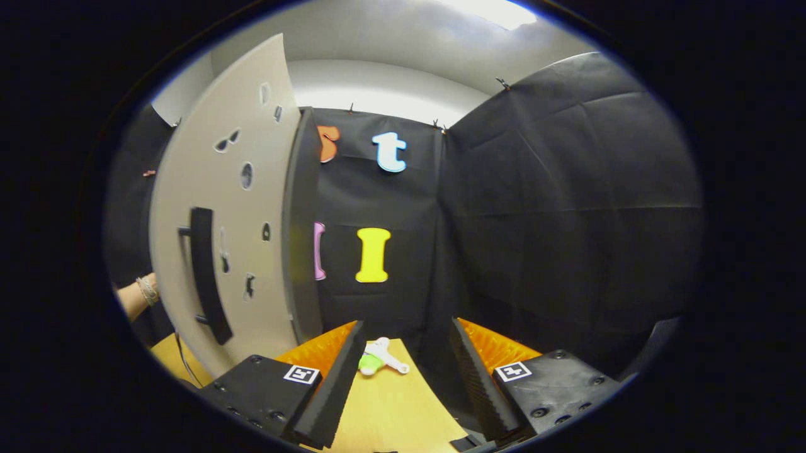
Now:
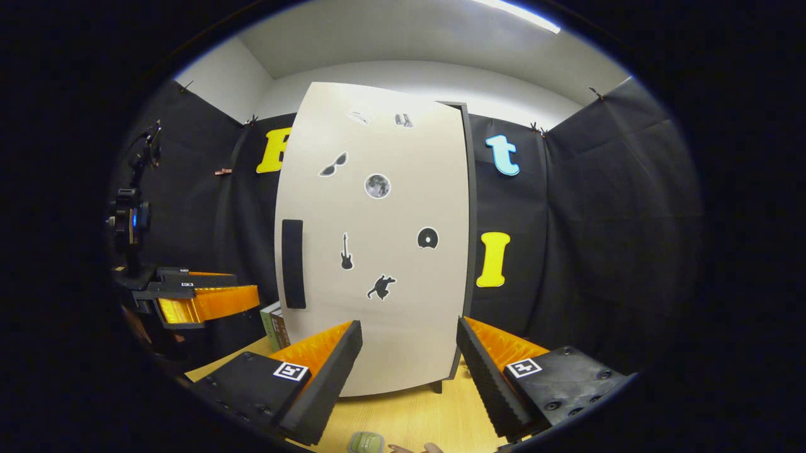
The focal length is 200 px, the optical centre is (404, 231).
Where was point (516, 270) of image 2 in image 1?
[399, 266]
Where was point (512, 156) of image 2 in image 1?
[400, 153]
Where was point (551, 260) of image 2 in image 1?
[440, 256]
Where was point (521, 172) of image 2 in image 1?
[407, 168]
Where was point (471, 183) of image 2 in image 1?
[289, 182]
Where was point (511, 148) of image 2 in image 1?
[401, 145]
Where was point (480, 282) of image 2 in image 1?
[360, 277]
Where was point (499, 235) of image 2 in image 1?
[378, 231]
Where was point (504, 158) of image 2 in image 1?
[390, 155]
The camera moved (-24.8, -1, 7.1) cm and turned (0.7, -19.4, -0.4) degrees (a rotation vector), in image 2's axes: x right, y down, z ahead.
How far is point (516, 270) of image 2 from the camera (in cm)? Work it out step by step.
In image 1: (399, 266)
Lens distortion: too large to triangulate
Depth: about 86.7 cm
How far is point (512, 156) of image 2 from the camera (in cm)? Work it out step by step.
In image 1: (400, 153)
Lens distortion: too large to triangulate
Depth: about 87.3 cm
